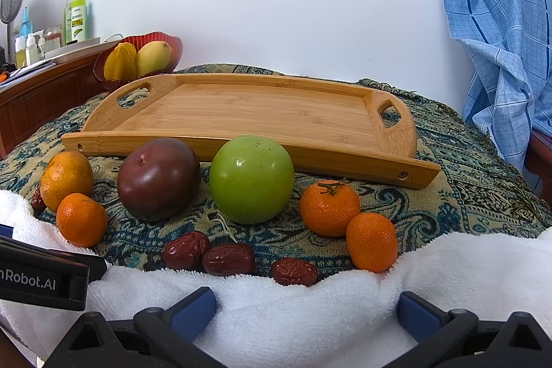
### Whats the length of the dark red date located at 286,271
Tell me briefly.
Roughly 0.025 meters at its longest.

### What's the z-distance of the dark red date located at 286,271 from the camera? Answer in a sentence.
I'd say 0.156 meters.

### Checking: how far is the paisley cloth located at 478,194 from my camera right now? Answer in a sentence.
It's 0.252 meters away.

